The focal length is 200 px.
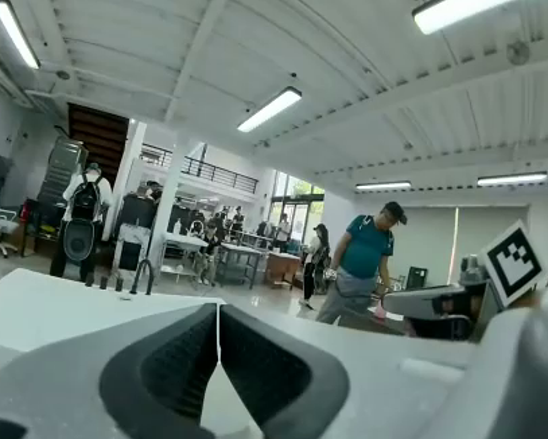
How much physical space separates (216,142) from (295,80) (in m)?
1.98

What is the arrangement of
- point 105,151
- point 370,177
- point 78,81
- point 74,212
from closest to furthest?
point 74,212 < point 78,81 < point 105,151 < point 370,177

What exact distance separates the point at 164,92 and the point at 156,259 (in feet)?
8.51

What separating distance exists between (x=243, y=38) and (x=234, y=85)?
2.538 ft

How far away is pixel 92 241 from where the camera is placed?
1.64m

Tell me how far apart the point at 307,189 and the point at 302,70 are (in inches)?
126.13

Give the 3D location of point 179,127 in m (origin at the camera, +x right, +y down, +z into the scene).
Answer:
(-1.617, -1.663, 3.124)

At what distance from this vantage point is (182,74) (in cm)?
185.9

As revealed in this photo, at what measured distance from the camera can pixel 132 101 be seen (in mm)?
2525

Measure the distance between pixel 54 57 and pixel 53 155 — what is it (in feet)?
5.46

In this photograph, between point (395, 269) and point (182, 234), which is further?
point (395, 269)

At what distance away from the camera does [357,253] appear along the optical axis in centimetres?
187.0

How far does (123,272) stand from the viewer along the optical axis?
233.3 centimetres

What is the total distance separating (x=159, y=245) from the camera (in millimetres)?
2894

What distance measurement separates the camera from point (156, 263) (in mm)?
2844

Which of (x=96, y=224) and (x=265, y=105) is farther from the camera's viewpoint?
(x=265, y=105)

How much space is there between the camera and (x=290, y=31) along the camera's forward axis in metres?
1.49

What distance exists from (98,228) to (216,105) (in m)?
2.42

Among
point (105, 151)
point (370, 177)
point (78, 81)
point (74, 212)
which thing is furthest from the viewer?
point (370, 177)

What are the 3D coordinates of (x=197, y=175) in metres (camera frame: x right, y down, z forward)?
(-1.502, -0.878, 3.773)

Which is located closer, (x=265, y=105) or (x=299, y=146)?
(x=265, y=105)

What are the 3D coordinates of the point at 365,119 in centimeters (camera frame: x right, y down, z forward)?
(127.0, -129.3, 255.1)

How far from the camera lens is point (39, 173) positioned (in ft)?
7.19
